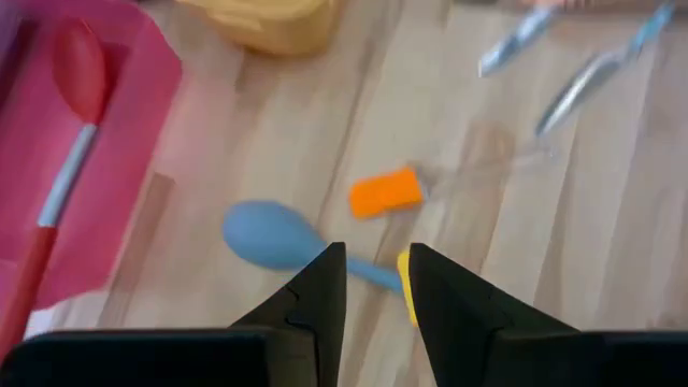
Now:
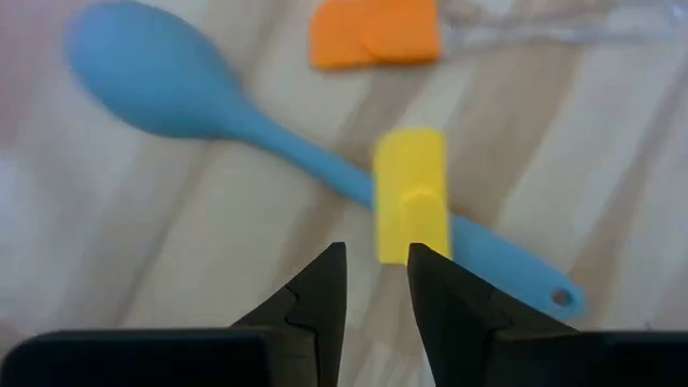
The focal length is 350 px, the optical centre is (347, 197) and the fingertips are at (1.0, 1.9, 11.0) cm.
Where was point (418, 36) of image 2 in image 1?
[409, 193]
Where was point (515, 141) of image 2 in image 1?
[478, 239]
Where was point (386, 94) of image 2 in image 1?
[398, 225]
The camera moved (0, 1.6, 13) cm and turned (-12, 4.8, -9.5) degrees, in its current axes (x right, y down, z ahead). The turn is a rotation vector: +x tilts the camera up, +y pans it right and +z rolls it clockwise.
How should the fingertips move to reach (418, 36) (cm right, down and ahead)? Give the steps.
Match in image 1: (409, 193)
Lens distortion: small
Corrected for the turn = (409, 193) rotated by (12, -4.8, 9.5) degrees = (386, 127)
Shift in y = 127 - 36 = 91 px
Pixels from centre = 127 - 197 = -70 px
Depth = (focal length * move down - pixels from centre * move ahead) / shift = (350 * 1.6 - (-70) * 13) / 91 = (560 - (-910)) / 91 = 1470 / 91 = 16.2 cm
Right of the camera = (x - centre x) * depth / focal length = (418 - 347) * 16.2 / 350 = 3.3 cm
Down from the camera = (y - centre y) * depth / focal length = (36 - 197) * 16.2 / 350 = -7.5 cm
From the fingertips = (right, down, depth) - fingertips = (3.3, -7.5, 16.2) - (1.0, 1.9, 11.0) = (2.3, -9.4, 5.2) cm
Is that point where the fingertips would close? no
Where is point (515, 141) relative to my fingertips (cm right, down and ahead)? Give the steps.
Match in image 1: (478, 239)
Lens distortion: small
Corrected for the turn = (478, 239) rotated by (12, -4.8, 9.5) degrees = (442, 184)
Shift in x = 442 - 515 = -73 px
Pixels from centre = 442 - 347 = 95 px
Depth = (focal length * move right - pixels from centre * move ahead) / shift = (350 * 0 - 95 * 13) / (-73) = (0 - 1235) / (-73) = -1235 / (-73) = 16.9 cm
Right of the camera = (x - centre x) * depth / focal length = (515 - 347) * 16.9 / 350 = 8.1 cm
Down from the camera = (y - centre y) * depth / focal length = (141 - 197) * 16.9 / 350 = -2.7 cm
From the fingertips = (right, down, depth) - fingertips = (8.1, -2.7, 16.9) - (1.0, 1.9, 11.0) = (7.1, -4.6, 5.9) cm
Is that point where the fingertips would close? no
